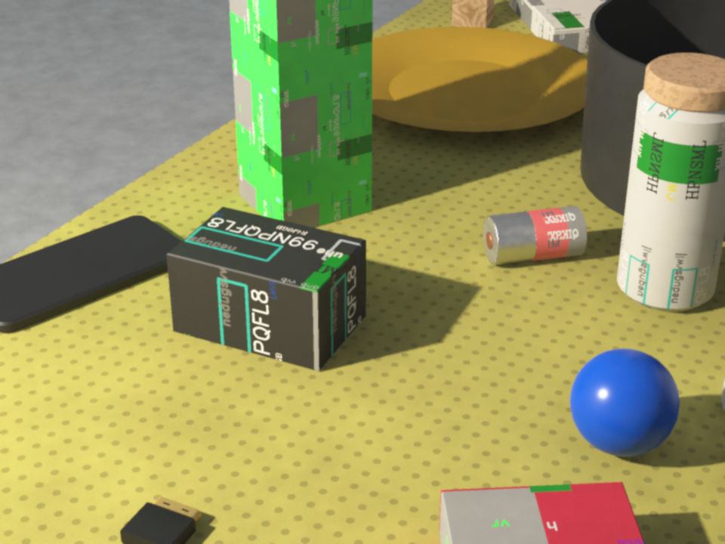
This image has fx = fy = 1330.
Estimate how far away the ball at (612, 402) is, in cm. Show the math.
Real size ≈ 5.5 cm
Endpoints: (570, 402), (679, 402)
Size in the image = 679 - 570 = 109 px
Distance = focal length · real size / size in the image = 1330 · 5.5 / 109 = 67.1 cm
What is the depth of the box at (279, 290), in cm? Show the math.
Real size ≈ 12.4 cm
Endpoints: (168, 264), (365, 311)
Size in the image = √((365 - 168)² + (311 - 264)²) = 203 px
Distance = focal length · real size / size in the image = 1330 · 12.4 / 203 = 81.2 cm
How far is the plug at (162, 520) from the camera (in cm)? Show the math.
Real size ≈ 3.3 cm
Endpoints: (130, 520), (197, 520)
Size in the image = 197 - 130 = 67 px
Distance = focal length · real size / size in the image = 1330 · 3.3 / 67 = 65.5 cm
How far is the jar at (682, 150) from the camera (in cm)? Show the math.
Real size ≈ 15.8 cm
Endpoints: (664, 311), (694, 53)
Size in the image = √((694 - 664)² + (311 - 53)²) = 260 px
Distance = focal length · real size / size in the image = 1330 · 15.8 / 260 = 80.8 cm
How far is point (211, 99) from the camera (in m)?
2.950
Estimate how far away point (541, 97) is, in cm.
109.7
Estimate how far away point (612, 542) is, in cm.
60.7
